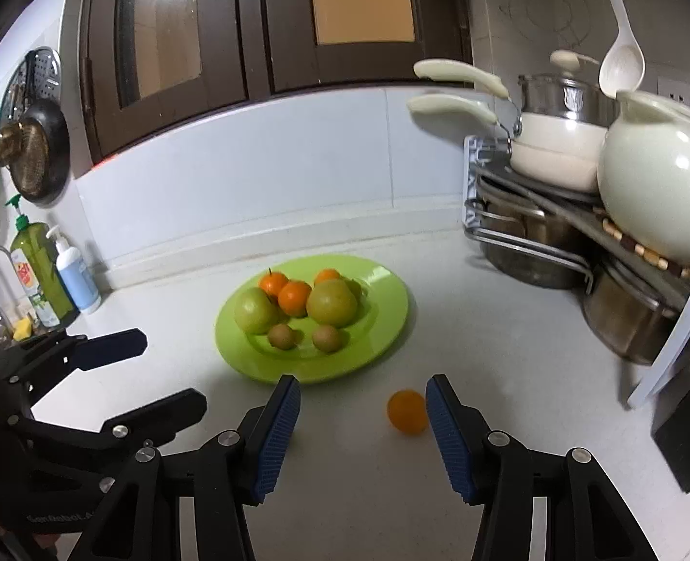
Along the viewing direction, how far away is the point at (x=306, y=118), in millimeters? 395 mm, roughly.
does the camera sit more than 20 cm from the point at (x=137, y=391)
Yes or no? Yes.
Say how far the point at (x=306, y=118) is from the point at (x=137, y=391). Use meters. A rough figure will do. Around 0.42 m, point to point.
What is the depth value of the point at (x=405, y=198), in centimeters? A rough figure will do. It's about 48 cm away.
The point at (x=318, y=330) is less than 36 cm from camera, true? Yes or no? Yes.
